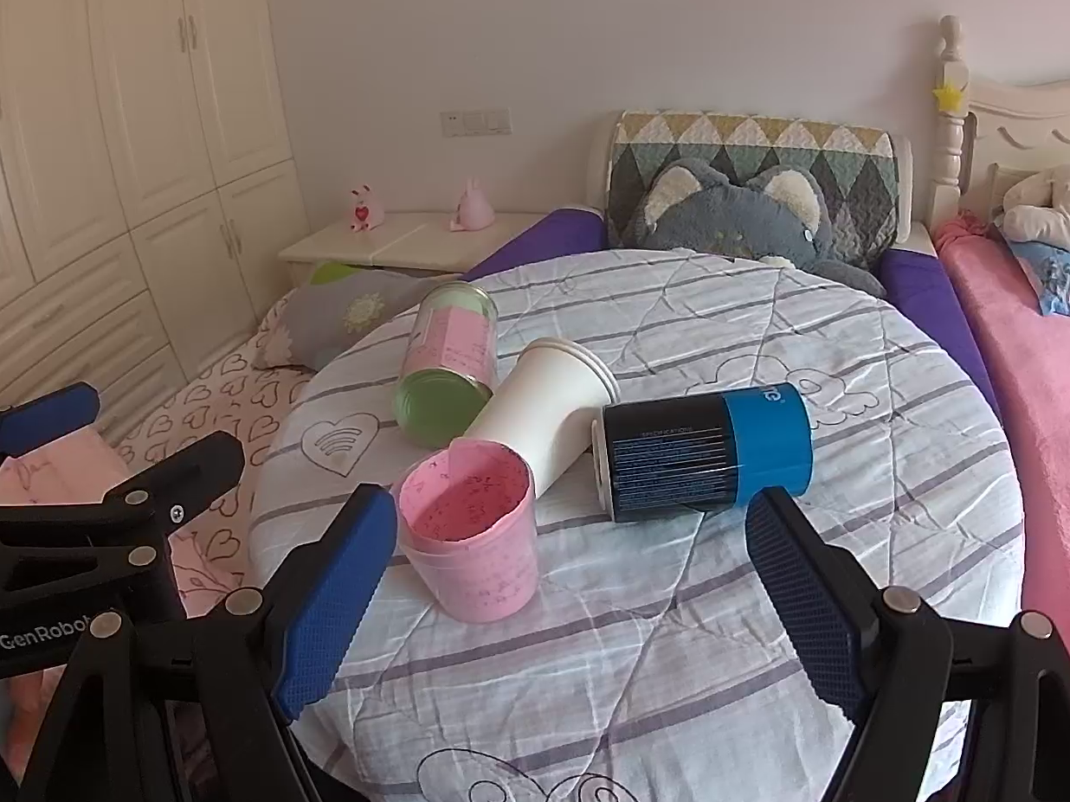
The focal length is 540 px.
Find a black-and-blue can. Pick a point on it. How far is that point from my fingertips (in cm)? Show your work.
Where the fingertips would meet: pixel (572, 502), depth: about 12.9 cm
Black-and-blue can: pixel (709, 445), depth: about 25.5 cm
Ahead = object depth - fingertip depth = 25.5 - 12.9 = 12.6 cm
Right of the fingertips: about 6.8 cm
Down from the fingertips: about 0.9 cm
Straight-line distance = sqrt(ahead^2 + right^2 + down^2) = sqrt(12.6^2 + 6.8^2 + 0.9^2) = 14.3 cm
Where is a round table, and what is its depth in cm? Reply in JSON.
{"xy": [666, 670], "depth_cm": 20.2}
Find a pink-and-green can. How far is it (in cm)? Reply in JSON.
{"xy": [449, 359], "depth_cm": 32.7}
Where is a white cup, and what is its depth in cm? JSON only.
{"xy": [540, 420], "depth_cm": 28.8}
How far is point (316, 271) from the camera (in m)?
1.430
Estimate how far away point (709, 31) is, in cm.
109.7
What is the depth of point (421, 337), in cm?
35.6
